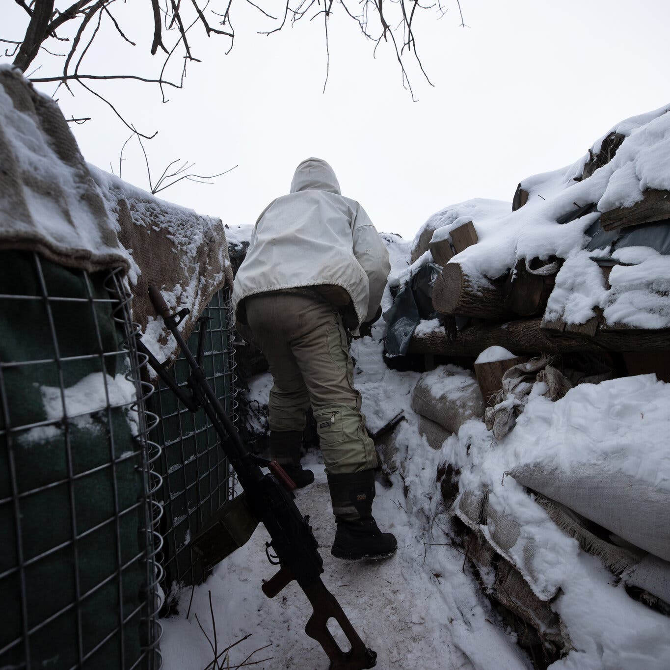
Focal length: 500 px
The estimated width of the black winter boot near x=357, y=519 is 0.12 meters.
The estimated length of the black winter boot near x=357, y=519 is 0.29 meters.
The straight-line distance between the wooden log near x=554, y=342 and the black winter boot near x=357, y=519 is 0.87 meters.
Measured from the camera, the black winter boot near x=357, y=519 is 1.69 meters away.
